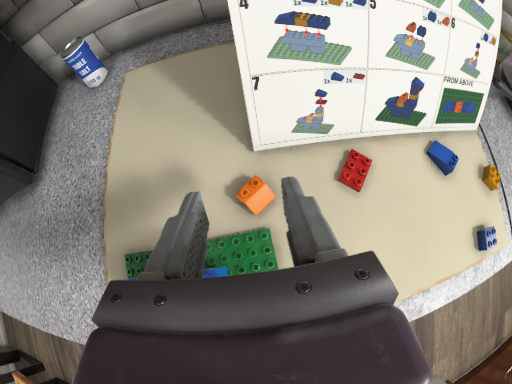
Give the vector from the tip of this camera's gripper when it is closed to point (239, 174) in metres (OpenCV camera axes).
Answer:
(-0.012, -0.028, 0.121)

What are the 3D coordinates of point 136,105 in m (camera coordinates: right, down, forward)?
(-0.202, -0.146, 0.323)

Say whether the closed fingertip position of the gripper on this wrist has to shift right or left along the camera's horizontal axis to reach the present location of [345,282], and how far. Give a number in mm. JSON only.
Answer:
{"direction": "right", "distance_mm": 34}

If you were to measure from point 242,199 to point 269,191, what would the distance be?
0.032 m

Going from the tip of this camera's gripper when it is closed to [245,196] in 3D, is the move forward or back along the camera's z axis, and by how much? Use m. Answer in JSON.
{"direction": "forward", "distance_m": 0.089}

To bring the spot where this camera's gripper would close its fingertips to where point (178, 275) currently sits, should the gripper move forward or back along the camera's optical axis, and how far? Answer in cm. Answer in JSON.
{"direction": "back", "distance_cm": 6.9}

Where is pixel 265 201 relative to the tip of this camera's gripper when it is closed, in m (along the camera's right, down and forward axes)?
(0.019, 0.004, 0.100)

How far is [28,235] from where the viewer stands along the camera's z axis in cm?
29.0

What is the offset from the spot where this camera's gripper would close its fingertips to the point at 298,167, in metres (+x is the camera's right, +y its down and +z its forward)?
(0.061, -0.037, 0.118)

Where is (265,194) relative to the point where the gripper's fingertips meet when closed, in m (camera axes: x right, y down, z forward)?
(0.019, -0.004, 0.098)

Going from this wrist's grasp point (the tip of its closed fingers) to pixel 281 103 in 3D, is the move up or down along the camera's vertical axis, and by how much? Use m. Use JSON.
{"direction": "up", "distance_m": 0.105}

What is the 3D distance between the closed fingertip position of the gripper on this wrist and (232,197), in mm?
115

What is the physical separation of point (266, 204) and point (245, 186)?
3.2cm

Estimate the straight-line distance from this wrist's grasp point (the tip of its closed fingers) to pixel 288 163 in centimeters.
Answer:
13.6

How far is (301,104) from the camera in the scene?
0.236 metres

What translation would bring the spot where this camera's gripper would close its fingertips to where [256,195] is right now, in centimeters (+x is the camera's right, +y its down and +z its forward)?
(0.9, -0.3, 9.4)

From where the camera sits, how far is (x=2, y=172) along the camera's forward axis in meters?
0.220

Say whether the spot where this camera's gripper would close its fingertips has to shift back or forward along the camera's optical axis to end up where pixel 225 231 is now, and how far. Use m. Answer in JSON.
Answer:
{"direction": "forward", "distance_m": 0.103}

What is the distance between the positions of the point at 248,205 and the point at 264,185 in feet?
0.093

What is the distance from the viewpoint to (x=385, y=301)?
48 millimetres
